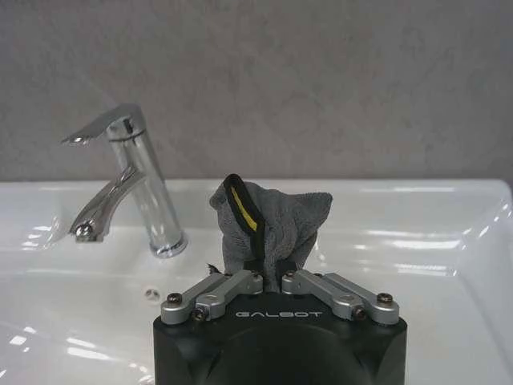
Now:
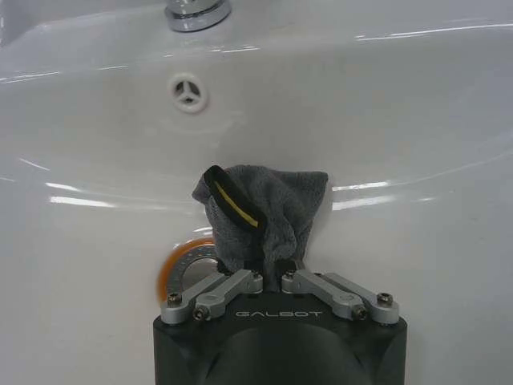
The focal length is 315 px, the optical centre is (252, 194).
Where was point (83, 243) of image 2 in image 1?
out of view
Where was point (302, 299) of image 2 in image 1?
on the gripper
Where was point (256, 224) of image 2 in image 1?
moved
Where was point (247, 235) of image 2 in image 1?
moved
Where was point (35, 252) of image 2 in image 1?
out of view
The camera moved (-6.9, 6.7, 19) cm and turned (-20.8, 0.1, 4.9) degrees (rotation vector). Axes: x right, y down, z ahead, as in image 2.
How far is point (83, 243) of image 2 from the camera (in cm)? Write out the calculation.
Match in image 1: out of view, so can't triangulate
Depth by eye ≈ 28.5 cm
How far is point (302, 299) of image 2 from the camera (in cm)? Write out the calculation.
Match in image 1: it moves with the camera, so can't triangulate
Depth by eye ≈ 13.7 cm
